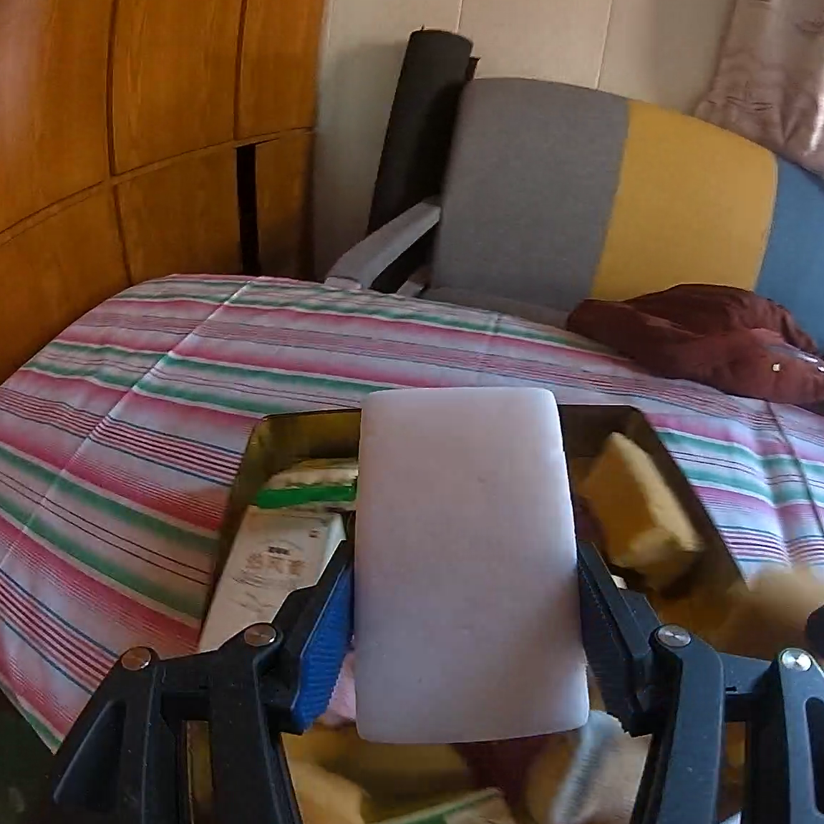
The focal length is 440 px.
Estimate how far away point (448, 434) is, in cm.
11.9
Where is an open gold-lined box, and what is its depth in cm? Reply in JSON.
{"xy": [275, 433], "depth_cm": 27.1}
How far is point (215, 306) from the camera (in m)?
0.461
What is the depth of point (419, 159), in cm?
89.9
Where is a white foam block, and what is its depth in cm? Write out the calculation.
Pixel: (468, 555)
Opposite edges: (354, 569), (577, 562)
Size in pixels = √((577 - 354)² + (569 - 562)²) = 223 px
Actual size ≈ 5.5 cm
Depth = focal length · actual size / size in pixels = 440 · 5.5 / 223 = 10.9 cm
